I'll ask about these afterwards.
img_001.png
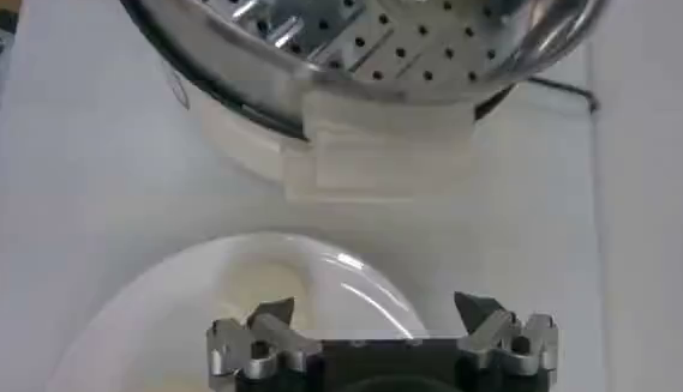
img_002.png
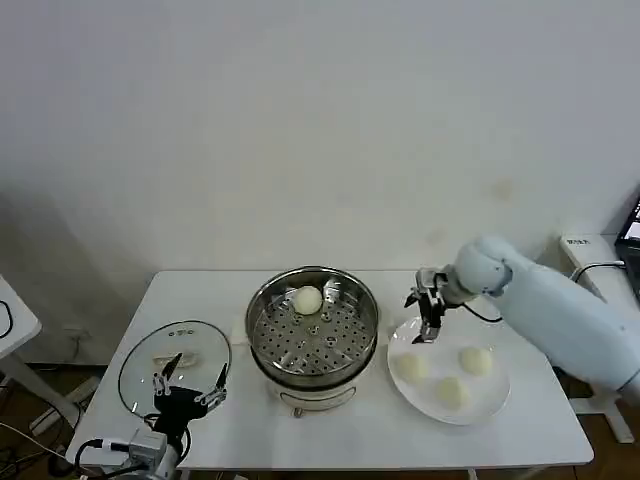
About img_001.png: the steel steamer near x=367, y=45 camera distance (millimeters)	245
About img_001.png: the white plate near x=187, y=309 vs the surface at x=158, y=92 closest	white plate near x=187, y=309
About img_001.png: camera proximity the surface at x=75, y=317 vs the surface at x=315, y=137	surface at x=315, y=137
